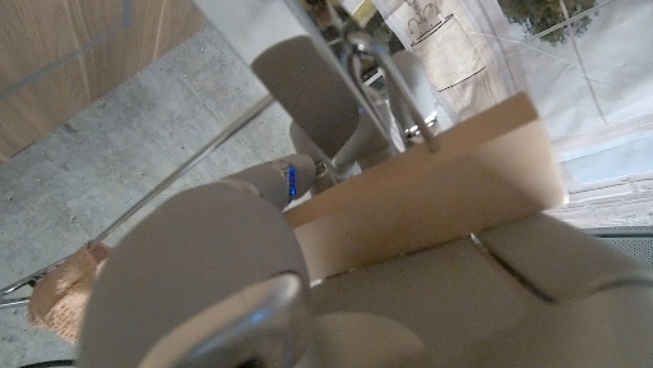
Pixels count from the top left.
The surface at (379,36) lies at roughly 59.9 cm from the camera.
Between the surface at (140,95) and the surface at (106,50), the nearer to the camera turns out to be the surface at (106,50).
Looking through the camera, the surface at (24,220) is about 60.1 cm away.
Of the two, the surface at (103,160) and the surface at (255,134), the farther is the surface at (255,134).
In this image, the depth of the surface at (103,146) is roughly 68.1 cm.
